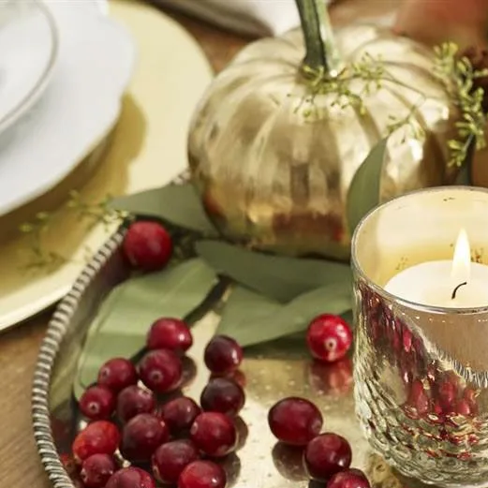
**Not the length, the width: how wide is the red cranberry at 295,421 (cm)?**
1.6 centimeters

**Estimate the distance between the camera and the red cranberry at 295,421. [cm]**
58.5 centimeters

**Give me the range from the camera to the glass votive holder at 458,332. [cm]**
54.0 centimeters

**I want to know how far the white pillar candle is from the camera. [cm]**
58.9 centimeters

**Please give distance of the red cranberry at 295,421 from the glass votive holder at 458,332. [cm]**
7.5 centimeters

